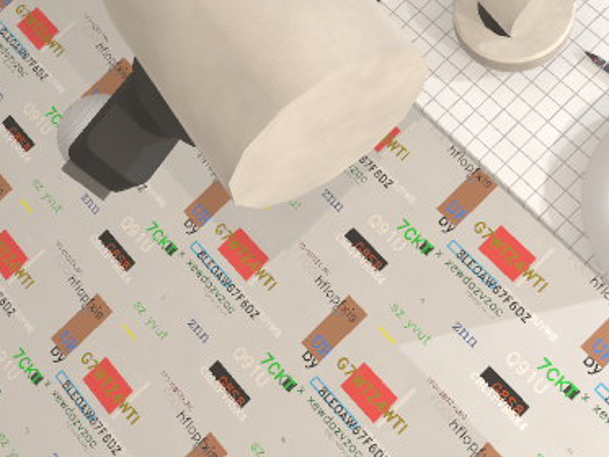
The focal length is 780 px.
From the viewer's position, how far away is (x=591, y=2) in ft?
2.91

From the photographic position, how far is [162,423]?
1.65 m

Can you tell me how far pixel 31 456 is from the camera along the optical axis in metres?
1.70

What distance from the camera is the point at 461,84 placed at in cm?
90.3

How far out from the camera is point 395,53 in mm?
317

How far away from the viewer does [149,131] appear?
1.567 feet

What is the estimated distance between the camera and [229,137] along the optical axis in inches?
12.49

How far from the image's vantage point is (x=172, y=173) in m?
1.75
